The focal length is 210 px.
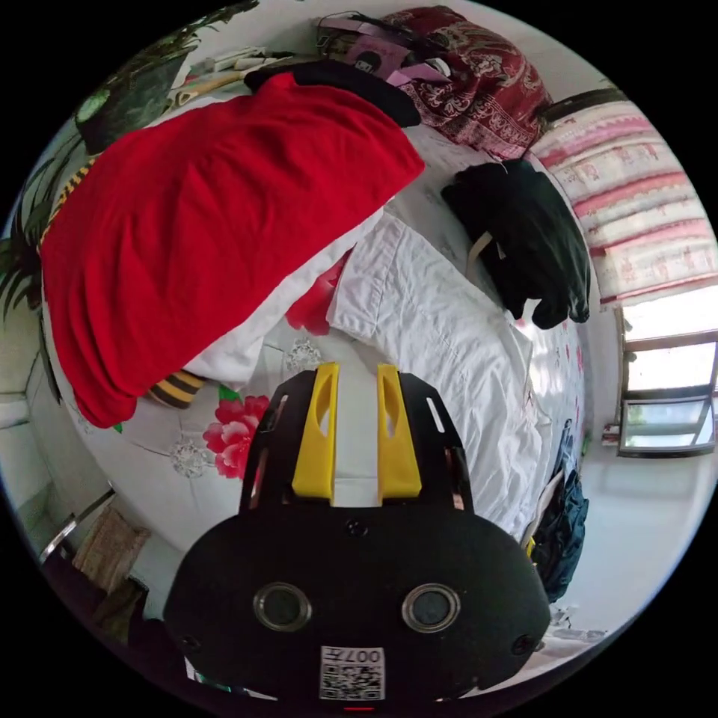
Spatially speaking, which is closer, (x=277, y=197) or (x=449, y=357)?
(x=277, y=197)

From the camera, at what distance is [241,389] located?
7.97 inches

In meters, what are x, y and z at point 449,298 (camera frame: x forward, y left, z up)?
(0.356, -0.163, 0.123)

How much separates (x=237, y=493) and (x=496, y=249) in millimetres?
644

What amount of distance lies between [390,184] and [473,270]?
34.4 cm

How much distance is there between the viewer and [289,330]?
0.230m

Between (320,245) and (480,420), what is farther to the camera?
(480,420)

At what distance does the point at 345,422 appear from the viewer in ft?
0.831

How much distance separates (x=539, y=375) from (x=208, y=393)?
2.925 ft

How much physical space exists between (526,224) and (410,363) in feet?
1.161

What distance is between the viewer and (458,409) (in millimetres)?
351

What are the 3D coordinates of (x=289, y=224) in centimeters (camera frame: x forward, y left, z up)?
(12.6, 5.2, 10.1)

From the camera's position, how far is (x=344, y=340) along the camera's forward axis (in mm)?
259

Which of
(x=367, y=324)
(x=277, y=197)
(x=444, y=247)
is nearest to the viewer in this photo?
(x=277, y=197)

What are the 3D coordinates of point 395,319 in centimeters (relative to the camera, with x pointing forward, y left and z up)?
(29.4, -4.9, 6.5)

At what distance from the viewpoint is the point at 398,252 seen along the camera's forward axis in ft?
1.003

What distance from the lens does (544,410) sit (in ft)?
1.996

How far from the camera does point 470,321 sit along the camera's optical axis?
1.249ft

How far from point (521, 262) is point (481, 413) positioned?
1.088ft

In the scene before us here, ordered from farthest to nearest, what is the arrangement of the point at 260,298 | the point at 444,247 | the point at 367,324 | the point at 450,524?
the point at 444,247
the point at 367,324
the point at 260,298
the point at 450,524

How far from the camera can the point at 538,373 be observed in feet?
1.915

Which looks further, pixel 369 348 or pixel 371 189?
pixel 369 348

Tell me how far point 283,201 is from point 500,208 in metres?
0.436
